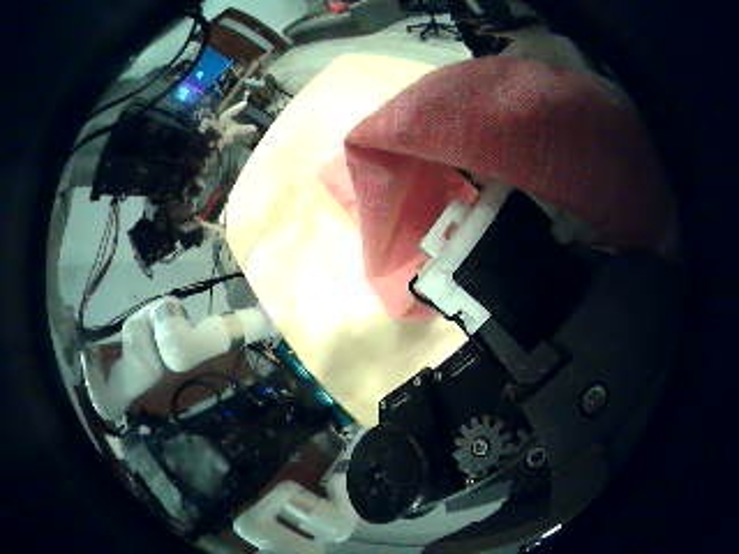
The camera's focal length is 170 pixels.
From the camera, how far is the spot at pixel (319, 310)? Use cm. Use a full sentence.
Looking through the camera, the spot at pixel (319, 310) is about 35.5 cm away.

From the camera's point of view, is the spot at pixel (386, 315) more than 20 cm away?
yes

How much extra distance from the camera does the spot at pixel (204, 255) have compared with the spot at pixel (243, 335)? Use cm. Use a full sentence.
The distance from the camera to the spot at pixel (204, 255) minus the distance to the spot at pixel (243, 335) comes out to 121.2 cm.

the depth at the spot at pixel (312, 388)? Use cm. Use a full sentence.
The depth of the spot at pixel (312, 388) is 43.8 cm.

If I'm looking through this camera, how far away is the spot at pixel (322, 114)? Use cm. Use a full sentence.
Judging by eye, the spot at pixel (322, 114) is 34.1 cm from the camera.

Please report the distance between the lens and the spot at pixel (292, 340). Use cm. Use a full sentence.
From the lens, the spot at pixel (292, 340) is about 39.3 cm away.

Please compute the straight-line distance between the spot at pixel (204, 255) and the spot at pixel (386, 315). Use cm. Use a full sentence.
The straight-line distance between the spot at pixel (204, 255) and the spot at pixel (386, 315) is 230.3 cm.

